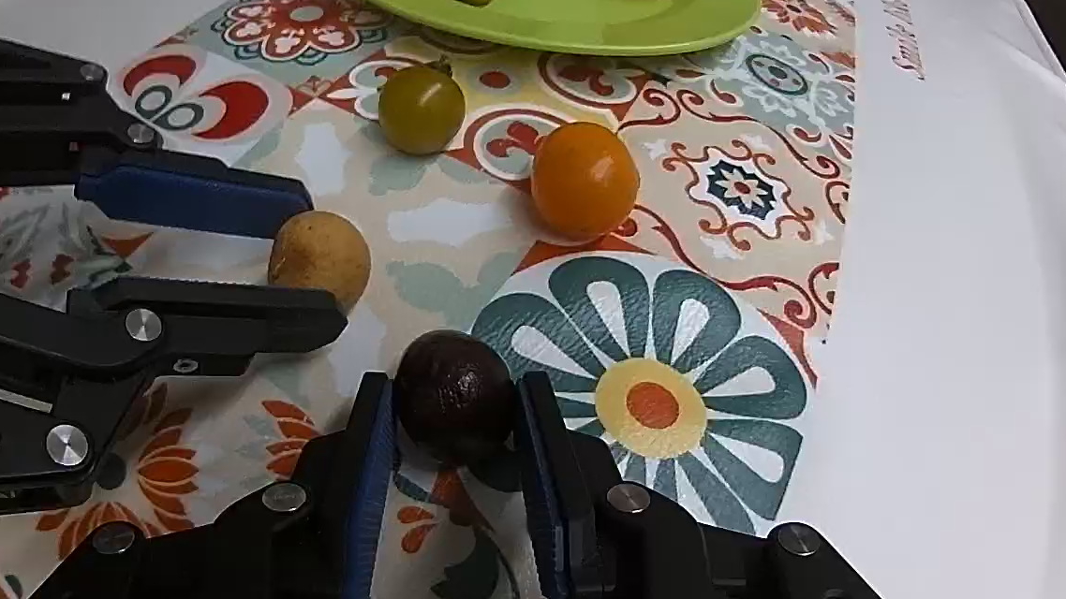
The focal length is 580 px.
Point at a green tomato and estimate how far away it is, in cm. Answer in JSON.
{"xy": [420, 109], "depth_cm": 17.1}
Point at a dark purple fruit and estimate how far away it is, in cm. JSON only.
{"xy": [455, 395], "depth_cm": 10.8}
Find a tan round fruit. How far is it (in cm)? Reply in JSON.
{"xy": [318, 258], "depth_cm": 13.0}
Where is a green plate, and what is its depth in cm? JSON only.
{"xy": [688, 20], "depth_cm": 22.5}
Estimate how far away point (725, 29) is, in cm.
21.2
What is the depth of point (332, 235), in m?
0.132
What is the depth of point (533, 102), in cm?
20.7
